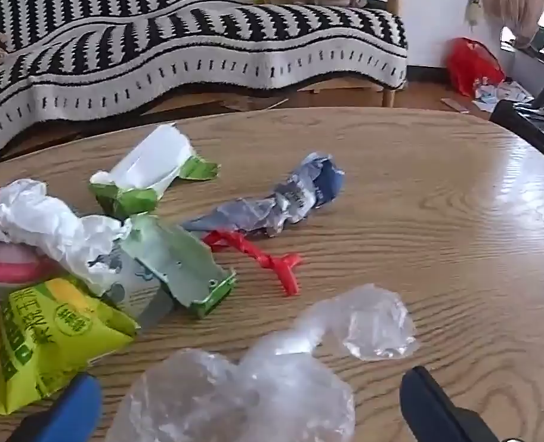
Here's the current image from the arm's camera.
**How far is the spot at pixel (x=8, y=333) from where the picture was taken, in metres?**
0.144

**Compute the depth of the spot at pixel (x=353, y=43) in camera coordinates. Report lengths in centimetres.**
94.9

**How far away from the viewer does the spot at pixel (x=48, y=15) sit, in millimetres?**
1024

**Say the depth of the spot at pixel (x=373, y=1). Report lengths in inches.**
42.5

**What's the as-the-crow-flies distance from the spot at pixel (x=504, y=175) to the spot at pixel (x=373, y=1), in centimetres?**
102.8

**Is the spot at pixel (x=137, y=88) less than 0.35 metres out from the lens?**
No

